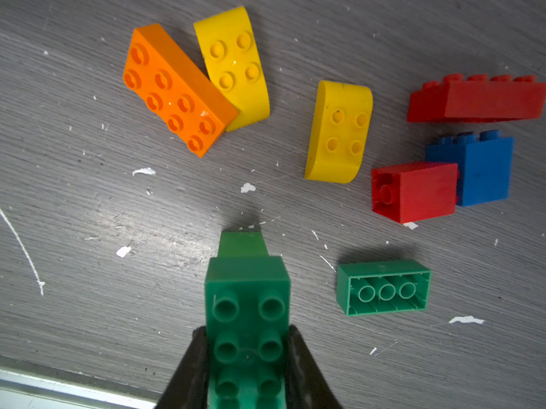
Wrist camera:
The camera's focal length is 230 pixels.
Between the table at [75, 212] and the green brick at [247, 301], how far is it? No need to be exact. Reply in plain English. A string stretched from the green brick at [247, 301] to the table at [75, 212] would measure 153 millimeters.
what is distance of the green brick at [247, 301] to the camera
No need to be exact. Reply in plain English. The green brick at [247, 301] lies at roughly 82 millimeters from the camera.
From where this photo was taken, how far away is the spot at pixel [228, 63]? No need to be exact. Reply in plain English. The picture puts the spot at pixel [228, 63] at a depth of 132 millimeters.
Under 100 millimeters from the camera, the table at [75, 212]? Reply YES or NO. NO.
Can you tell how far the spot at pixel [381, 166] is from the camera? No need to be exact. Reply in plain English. The spot at pixel [381, 166] appears at a camera distance of 183 millimeters.
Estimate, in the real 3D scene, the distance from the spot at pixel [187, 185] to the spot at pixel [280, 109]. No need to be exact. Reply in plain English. From the spot at pixel [187, 185] to the spot at pixel [280, 109] it is 83 millimeters.
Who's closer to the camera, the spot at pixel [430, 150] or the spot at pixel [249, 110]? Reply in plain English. From the camera's viewpoint, the closer of the spot at pixel [430, 150] and the spot at pixel [249, 110] is the spot at pixel [249, 110].
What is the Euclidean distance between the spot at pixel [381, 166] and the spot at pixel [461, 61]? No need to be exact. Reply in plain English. The straight-line distance between the spot at pixel [381, 166] and the spot at pixel [461, 61] is 83 millimeters.
